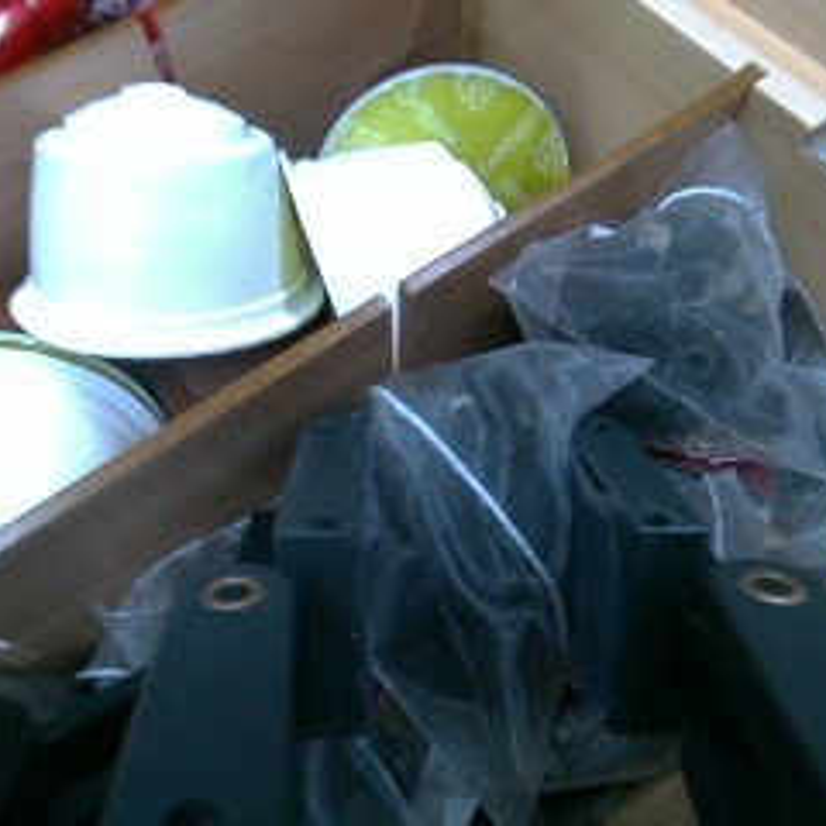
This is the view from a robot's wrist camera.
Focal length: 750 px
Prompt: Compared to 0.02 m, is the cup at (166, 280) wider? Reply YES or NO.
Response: YES

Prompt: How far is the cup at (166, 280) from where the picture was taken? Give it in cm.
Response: 11.3 cm

